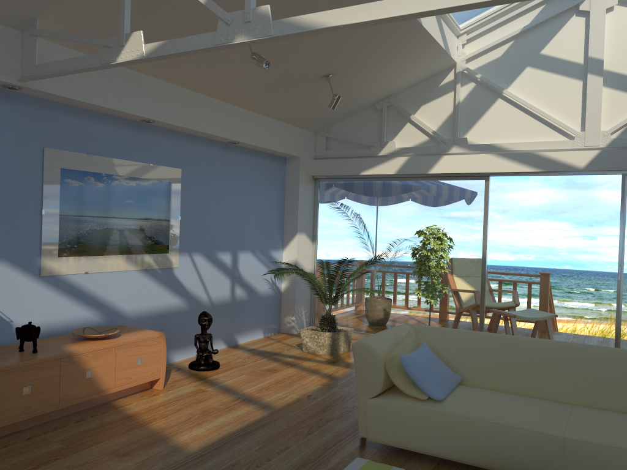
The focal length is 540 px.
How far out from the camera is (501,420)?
290cm

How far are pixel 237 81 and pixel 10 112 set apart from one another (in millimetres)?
1998

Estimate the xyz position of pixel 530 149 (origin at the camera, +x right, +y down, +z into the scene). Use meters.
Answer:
(2.29, -0.91, 5.73)

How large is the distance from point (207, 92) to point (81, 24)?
5.10 feet

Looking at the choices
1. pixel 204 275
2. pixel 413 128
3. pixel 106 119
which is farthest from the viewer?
pixel 413 128

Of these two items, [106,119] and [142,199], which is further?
[142,199]

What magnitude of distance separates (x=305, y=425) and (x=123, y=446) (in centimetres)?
116

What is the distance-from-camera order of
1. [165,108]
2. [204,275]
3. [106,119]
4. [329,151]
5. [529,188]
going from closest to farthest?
[106,119] < [165,108] < [204,275] < [329,151] < [529,188]

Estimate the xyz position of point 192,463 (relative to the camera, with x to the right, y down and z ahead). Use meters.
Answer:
(-0.67, 1.27, 3.02)

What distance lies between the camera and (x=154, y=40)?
4070 mm

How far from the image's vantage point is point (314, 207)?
707 centimetres

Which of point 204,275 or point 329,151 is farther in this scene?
point 329,151

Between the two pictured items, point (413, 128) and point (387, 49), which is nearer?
point (387, 49)

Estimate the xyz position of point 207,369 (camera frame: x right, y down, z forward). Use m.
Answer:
(-0.96, 1.22, 4.92)

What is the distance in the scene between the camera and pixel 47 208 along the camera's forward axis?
3.97 metres

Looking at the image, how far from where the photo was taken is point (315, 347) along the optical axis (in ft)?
18.8

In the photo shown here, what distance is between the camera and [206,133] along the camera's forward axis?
5179mm

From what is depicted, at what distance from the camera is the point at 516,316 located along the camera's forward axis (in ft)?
20.2

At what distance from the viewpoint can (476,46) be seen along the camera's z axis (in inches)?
239

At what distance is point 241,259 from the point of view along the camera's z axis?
607 centimetres

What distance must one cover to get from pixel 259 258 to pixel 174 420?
114 inches

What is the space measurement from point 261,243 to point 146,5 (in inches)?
128

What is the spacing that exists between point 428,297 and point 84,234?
3349 millimetres
